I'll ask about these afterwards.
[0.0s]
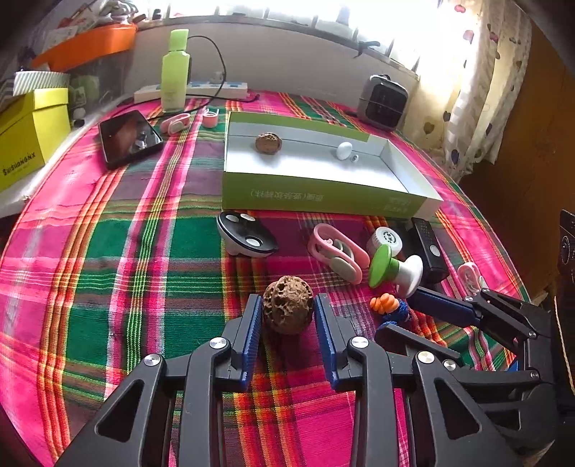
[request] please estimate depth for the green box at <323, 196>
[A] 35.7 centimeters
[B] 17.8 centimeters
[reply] [B] 17.8 centimeters
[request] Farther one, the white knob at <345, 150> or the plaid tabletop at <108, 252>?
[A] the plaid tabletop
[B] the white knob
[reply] [B] the white knob
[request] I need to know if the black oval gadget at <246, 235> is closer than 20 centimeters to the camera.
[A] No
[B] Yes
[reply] [B] Yes
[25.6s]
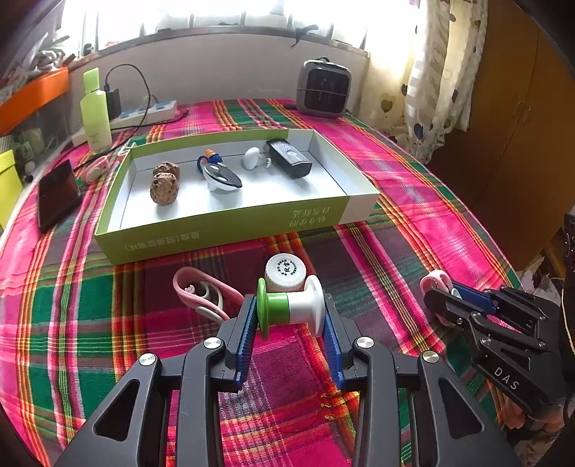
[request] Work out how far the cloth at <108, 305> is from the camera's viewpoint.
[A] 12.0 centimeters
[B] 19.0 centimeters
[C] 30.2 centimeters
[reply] [A] 12.0 centimeters
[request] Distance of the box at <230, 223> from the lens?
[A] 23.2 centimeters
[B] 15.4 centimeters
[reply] [B] 15.4 centimeters
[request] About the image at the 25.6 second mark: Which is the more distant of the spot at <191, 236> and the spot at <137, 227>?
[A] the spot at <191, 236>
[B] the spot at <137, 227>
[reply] [A] the spot at <191, 236>
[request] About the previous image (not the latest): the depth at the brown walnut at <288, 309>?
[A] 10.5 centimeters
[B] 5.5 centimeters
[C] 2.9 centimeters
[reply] [A] 10.5 centimeters
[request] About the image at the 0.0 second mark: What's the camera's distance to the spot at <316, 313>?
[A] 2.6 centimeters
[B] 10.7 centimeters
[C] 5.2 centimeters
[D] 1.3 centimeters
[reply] [B] 10.7 centimeters
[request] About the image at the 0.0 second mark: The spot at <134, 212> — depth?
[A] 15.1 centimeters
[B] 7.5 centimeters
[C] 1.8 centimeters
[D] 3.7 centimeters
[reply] [A] 15.1 centimeters
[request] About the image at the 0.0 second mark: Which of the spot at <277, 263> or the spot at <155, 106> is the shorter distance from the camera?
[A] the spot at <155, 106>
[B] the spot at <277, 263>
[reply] [B] the spot at <277, 263>
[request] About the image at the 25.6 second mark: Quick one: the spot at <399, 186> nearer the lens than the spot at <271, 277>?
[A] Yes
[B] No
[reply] [B] No
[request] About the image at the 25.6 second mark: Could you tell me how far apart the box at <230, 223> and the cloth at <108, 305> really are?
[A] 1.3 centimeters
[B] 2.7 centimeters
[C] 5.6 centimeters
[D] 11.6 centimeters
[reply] [D] 11.6 centimeters
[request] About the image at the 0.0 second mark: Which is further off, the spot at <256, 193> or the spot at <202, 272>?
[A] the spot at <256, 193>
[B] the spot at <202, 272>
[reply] [A] the spot at <256, 193>
